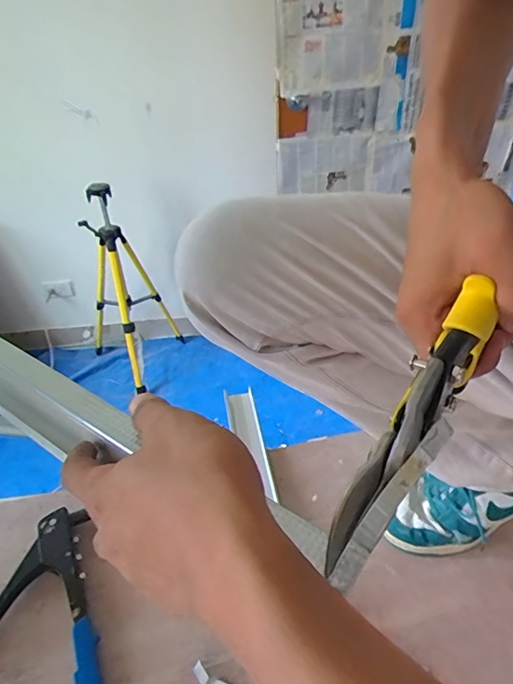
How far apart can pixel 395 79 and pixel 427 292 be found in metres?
1.453

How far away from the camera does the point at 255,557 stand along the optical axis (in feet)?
0.469

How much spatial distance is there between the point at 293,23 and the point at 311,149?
0.352 metres

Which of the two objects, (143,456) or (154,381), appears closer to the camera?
(143,456)

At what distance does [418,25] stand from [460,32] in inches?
50.89

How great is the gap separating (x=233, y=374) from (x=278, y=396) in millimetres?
226

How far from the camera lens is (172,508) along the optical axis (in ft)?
0.567

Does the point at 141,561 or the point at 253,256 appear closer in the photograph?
the point at 141,561

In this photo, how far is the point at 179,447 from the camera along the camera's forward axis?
18.8 centimetres

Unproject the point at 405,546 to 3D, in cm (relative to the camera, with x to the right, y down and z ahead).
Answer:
(18.9, 25.9, 58.4)

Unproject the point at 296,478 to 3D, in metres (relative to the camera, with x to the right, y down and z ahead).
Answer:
(0.059, 0.201, 0.679)

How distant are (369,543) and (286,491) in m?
0.503

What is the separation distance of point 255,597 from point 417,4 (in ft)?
5.350

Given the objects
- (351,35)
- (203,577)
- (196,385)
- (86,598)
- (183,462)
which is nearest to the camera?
(203,577)

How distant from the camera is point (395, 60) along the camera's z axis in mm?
1404

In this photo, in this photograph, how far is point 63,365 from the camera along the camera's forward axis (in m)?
1.977

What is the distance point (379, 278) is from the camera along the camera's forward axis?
35.8 cm

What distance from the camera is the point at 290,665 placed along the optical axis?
0.120 m

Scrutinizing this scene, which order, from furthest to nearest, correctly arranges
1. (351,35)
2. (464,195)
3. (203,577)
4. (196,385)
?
(196,385), (351,35), (464,195), (203,577)

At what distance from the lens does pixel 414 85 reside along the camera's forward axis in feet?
4.882

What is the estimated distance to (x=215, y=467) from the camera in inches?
6.89

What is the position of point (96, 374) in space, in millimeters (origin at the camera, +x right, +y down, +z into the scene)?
(-688, 138, 1982)

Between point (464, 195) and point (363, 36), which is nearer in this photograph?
point (464, 195)
